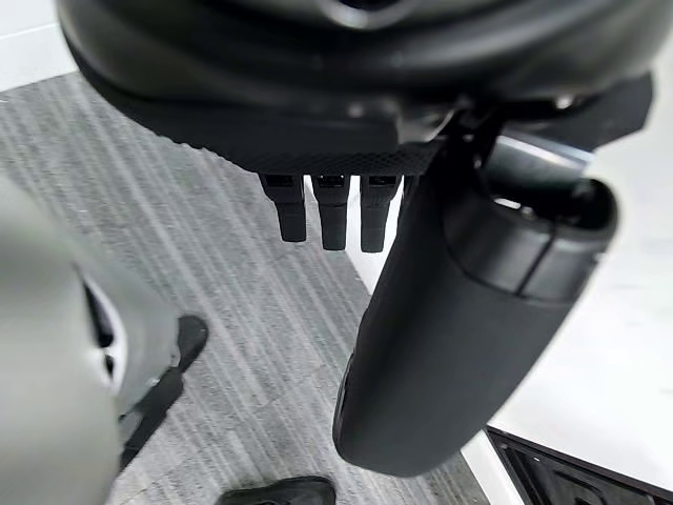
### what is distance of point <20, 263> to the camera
Around 0.09 m

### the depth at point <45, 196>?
Around 0.47 m

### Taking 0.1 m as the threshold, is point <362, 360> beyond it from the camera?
No

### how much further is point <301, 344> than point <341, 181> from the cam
Around 0.45 m

